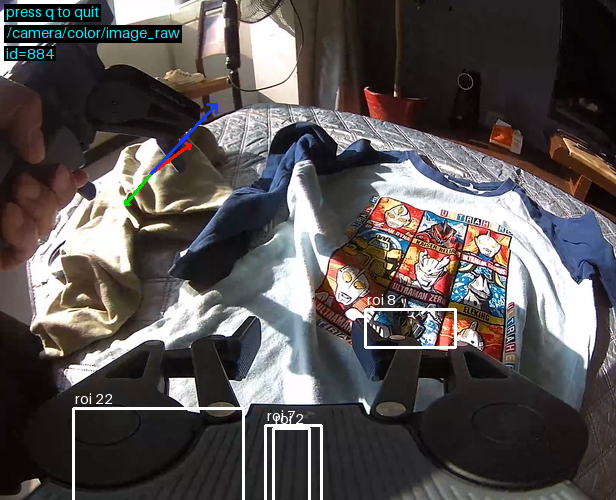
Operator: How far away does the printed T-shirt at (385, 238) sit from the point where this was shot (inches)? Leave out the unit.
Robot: 10.9
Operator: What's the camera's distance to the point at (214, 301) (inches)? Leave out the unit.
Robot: 8.9
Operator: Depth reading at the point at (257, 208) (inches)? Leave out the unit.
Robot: 10.9
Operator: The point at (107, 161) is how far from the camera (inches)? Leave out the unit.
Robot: 64.8
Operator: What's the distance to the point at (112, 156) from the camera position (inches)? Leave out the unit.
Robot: 66.7
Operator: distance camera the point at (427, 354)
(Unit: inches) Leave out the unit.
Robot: 3.3
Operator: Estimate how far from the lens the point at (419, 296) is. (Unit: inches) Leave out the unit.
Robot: 8.9
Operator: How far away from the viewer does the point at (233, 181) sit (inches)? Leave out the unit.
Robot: 14.8
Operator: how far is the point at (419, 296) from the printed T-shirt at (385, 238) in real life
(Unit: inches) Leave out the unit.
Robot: 2.9
